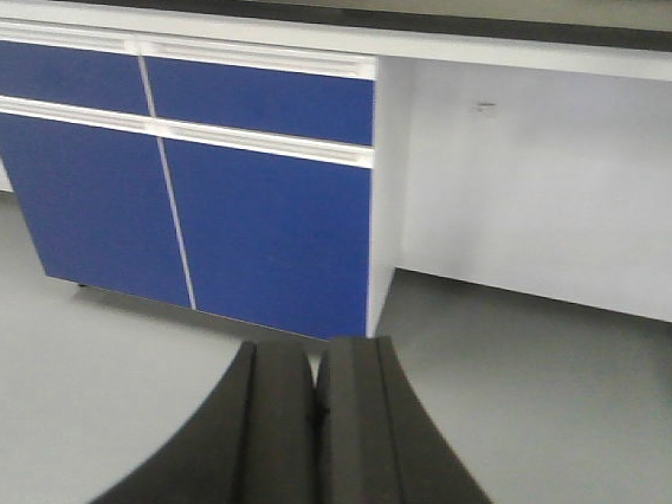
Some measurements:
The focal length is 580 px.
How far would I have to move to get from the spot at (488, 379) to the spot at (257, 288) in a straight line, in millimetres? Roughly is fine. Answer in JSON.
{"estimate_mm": 527}
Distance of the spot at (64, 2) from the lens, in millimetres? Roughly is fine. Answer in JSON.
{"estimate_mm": 881}
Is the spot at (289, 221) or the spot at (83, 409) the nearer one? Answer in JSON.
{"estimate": "spot at (289, 221)"}
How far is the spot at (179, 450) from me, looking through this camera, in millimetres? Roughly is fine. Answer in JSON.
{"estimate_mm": 79}
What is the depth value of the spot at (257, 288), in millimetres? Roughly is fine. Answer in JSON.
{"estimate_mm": 1163}
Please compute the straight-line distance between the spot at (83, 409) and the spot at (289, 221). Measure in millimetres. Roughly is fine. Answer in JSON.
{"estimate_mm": 599}
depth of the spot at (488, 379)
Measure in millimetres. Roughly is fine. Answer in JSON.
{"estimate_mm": 1266}
